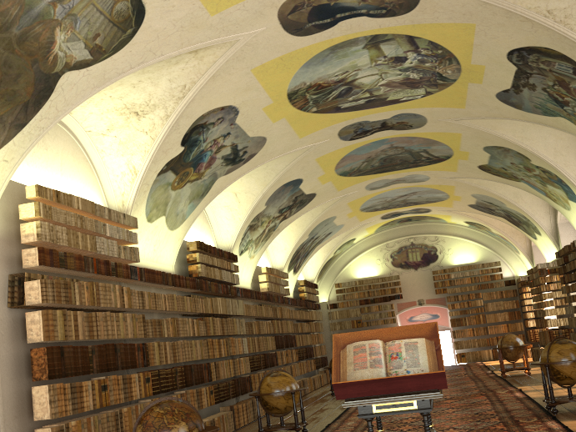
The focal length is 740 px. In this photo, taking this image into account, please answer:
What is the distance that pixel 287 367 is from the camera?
27.2 meters

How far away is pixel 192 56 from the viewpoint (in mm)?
12980

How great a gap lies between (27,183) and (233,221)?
10719 millimetres

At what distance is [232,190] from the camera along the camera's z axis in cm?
2171

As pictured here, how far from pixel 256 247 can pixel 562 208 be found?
1003 cm

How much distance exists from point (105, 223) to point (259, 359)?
11079 millimetres

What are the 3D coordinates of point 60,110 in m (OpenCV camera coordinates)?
(-3.50, -1.62, 11.27)

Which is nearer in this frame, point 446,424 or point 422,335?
point 422,335

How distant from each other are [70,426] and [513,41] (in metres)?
10.3

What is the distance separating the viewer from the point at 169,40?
1186cm

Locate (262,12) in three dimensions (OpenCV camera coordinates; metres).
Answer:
(-0.42, -3.36, 12.33)

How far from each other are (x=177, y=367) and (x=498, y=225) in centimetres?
2370

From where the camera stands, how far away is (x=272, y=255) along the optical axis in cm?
3036

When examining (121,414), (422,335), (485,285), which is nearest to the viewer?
(422,335)

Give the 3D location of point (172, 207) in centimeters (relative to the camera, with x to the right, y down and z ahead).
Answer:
(-268, -20, 1713)

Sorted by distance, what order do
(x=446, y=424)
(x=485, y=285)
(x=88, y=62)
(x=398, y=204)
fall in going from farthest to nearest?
(x=485, y=285)
(x=398, y=204)
(x=446, y=424)
(x=88, y=62)

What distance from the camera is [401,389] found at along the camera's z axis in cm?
823

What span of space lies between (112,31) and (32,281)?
3.89 meters

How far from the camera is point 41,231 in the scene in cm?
1106

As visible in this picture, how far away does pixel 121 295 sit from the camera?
13574mm

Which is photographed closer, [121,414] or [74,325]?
[74,325]

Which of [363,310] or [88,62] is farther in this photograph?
[363,310]

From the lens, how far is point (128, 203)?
1512cm
